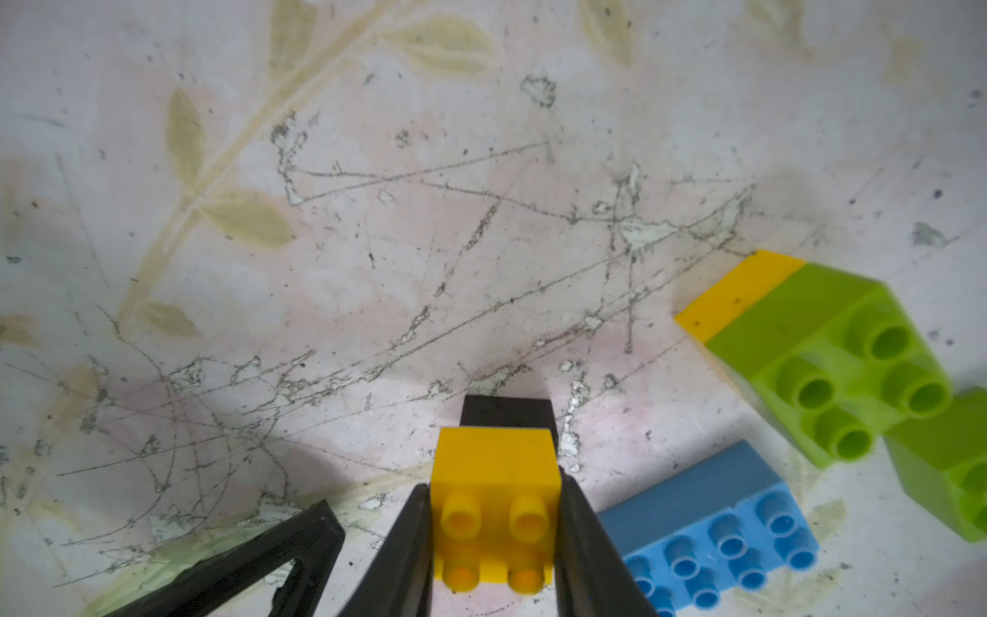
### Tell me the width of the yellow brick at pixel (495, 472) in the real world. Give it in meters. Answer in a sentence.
The yellow brick at pixel (495, 472) measures 0.030 meters across.

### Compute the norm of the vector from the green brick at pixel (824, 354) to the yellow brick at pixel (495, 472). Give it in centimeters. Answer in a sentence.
The estimated distance from the yellow brick at pixel (495, 472) to the green brick at pixel (824, 354) is 7.7 centimeters.

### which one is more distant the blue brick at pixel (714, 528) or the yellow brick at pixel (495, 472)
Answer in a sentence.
As for the blue brick at pixel (714, 528) and the yellow brick at pixel (495, 472), the farther away is the blue brick.

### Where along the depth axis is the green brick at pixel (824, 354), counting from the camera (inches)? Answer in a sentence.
Looking through the camera, the green brick at pixel (824, 354) is about 2.9 inches away.

